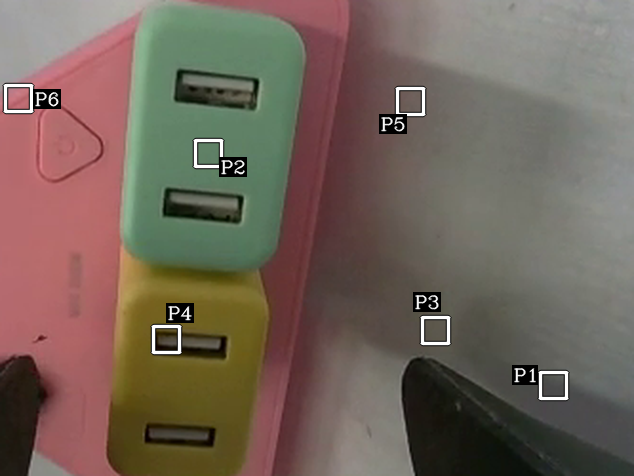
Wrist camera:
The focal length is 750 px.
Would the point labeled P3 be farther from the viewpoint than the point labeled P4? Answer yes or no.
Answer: Yes.
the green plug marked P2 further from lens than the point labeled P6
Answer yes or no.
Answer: No.
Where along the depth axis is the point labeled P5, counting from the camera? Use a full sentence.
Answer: In this image, the depth of the point labeled P5 is roughly 170 mm.
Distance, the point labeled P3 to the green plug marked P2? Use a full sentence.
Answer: The actual distance between the point labeled P3 and the green plug marked P2 is close to 77 mm.
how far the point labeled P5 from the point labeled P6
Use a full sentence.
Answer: From the point labeled P5 to the point labeled P6 it is 84 mm.
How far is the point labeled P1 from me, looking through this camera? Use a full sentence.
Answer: The point labeled P1 sits 154 mm from the camera.
